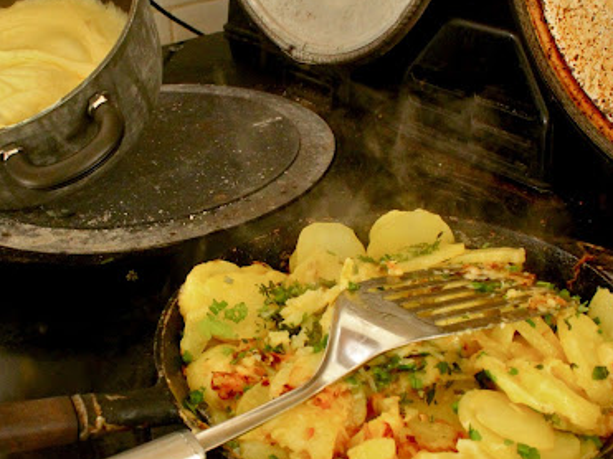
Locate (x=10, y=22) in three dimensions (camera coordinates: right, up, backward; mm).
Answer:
(-478, 337, -1170)

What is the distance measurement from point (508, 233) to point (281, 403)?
1.21 feet

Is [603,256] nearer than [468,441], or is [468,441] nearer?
[468,441]

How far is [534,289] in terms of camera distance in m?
0.72

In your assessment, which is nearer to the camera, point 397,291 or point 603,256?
point 397,291

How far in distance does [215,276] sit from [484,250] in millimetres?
280

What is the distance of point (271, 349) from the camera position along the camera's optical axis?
72cm

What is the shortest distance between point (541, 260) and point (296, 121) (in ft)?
2.02

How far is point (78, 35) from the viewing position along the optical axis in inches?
45.1

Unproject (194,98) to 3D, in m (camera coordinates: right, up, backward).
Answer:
(-0.21, 0.25, -1.41)

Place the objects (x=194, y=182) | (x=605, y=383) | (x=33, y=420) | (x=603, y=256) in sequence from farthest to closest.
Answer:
(x=194, y=182)
(x=603, y=256)
(x=605, y=383)
(x=33, y=420)

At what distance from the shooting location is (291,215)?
1.08 m

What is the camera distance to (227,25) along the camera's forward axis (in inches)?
63.0

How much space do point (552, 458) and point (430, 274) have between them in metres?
0.20

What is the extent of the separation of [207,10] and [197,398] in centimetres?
143

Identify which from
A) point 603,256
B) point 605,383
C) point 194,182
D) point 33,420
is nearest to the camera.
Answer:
point 33,420

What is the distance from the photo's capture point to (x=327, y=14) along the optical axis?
1264 millimetres

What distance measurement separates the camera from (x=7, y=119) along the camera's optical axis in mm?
977

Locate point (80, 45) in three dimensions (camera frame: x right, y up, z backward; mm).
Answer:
(-353, 288, -1138)

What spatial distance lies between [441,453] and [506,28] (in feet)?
2.14

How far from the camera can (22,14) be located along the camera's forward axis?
1.18m

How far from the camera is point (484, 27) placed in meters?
1.07
